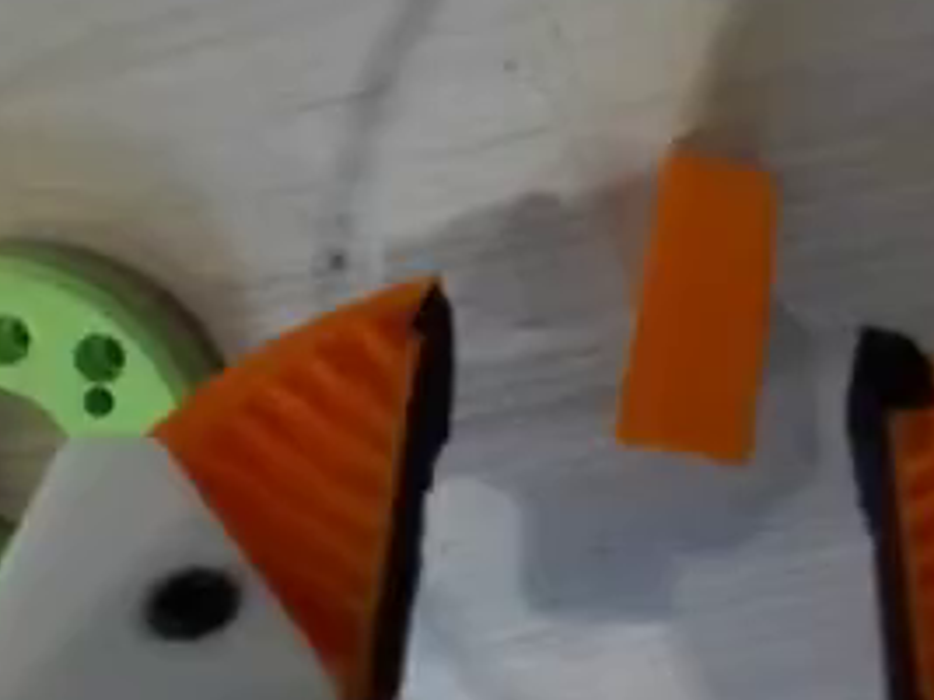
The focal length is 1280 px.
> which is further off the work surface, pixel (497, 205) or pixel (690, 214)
pixel (690, 214)
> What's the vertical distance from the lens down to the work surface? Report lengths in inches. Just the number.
10.3
